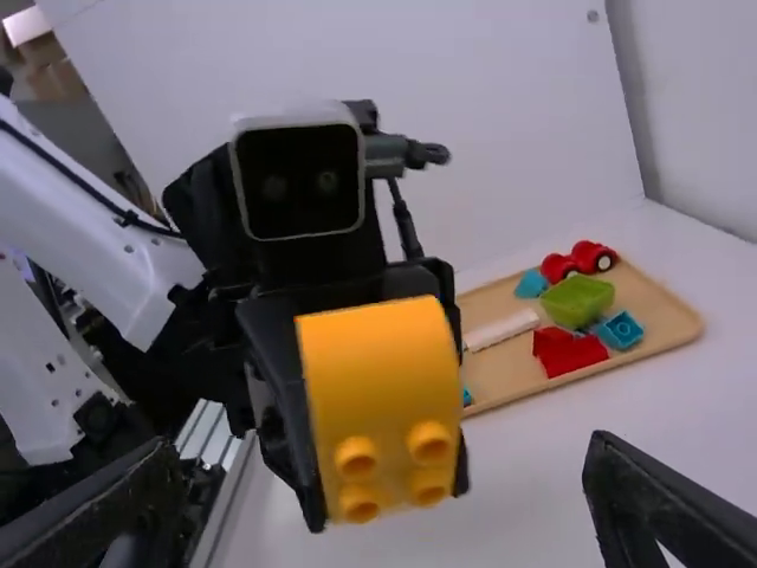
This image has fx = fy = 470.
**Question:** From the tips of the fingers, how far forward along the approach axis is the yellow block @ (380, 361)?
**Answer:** The yellow block @ (380, 361): 0.008 m.

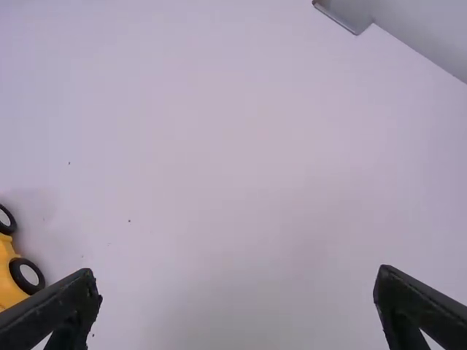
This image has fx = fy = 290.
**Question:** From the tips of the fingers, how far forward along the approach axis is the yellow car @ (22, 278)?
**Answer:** The yellow car @ (22, 278): 0.060 m.

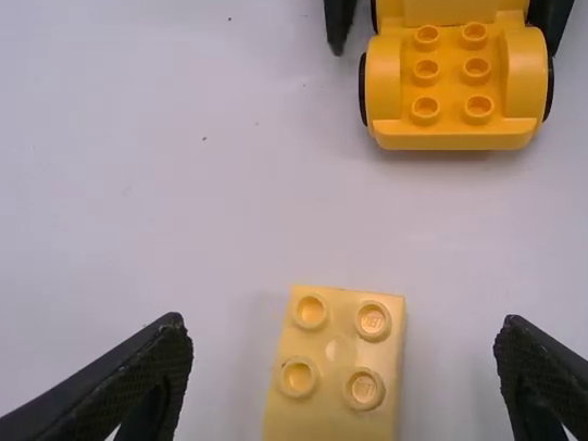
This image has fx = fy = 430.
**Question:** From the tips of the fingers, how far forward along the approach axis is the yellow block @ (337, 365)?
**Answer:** The yellow block @ (337, 365): 0.006 m.

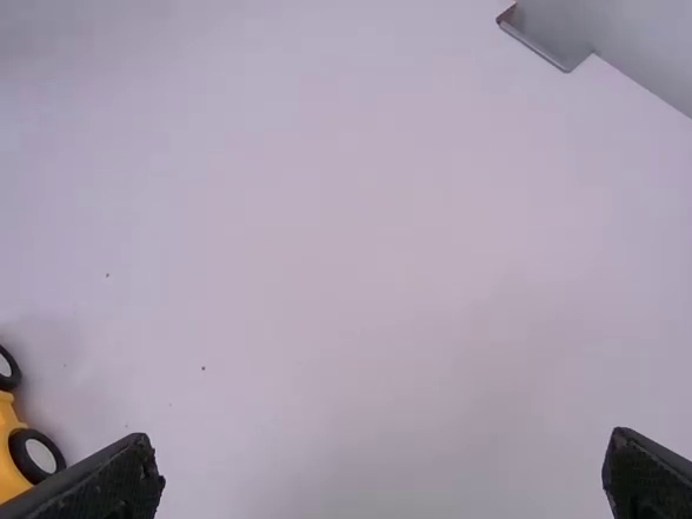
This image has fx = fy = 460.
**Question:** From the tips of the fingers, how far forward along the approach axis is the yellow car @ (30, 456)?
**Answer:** The yellow car @ (30, 456): 0.061 m.

